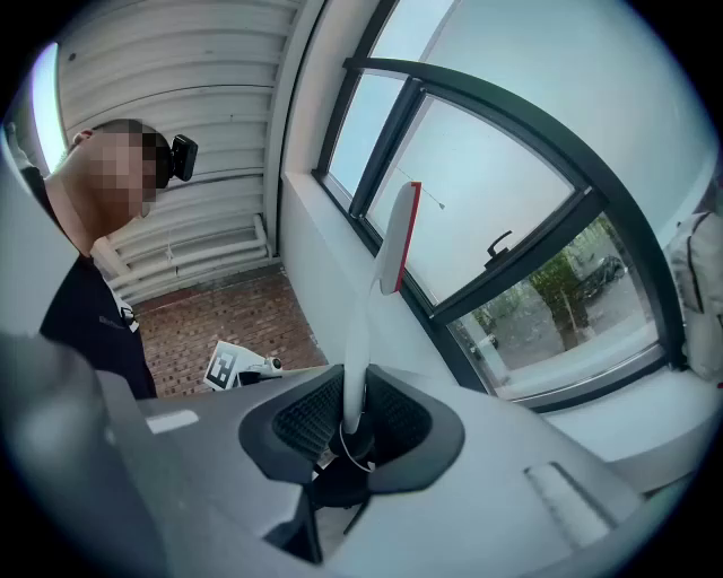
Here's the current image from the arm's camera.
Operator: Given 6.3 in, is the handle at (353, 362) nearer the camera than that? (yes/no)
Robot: yes
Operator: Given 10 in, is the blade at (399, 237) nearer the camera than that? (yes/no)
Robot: yes
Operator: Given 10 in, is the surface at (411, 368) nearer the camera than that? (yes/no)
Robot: no
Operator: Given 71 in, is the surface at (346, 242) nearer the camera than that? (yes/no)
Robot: yes
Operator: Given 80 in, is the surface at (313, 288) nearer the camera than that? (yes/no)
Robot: yes
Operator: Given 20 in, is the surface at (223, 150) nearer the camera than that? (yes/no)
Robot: no
